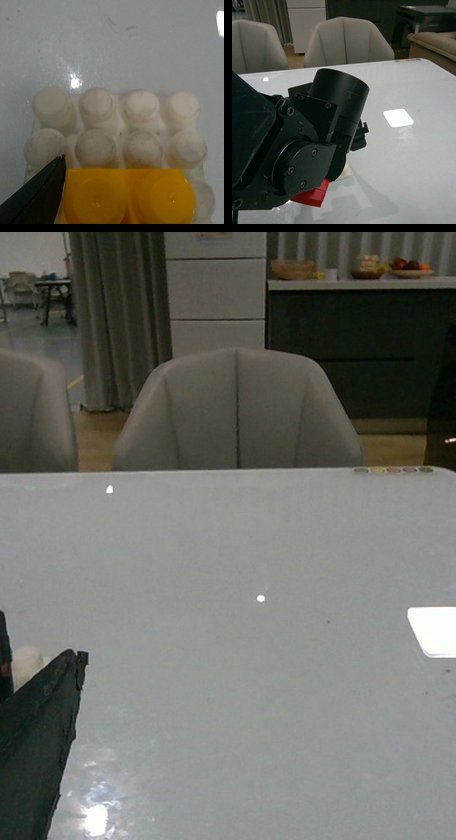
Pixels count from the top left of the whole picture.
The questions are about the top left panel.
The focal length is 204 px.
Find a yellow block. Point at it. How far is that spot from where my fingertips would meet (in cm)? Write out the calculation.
Where the fingertips would meet: at (142, 153), depth ≈ 10.2 cm
Yellow block: at (130, 199), depth ≈ 8.9 cm
Forward = object depth − fingertip depth = 8.9 − 10.2 = -1.3 cm
Right of the fingertips ≈ -0.7 cm
Down from the fingertips ≈ 1.8 cm
Total distance = √(forward² + right² + down²) = √((-1.3)² + (-0.7)² + 1.8²) = 2.3 cm
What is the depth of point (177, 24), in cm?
21.0
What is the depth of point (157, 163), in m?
0.119
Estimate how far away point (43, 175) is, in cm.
8.2
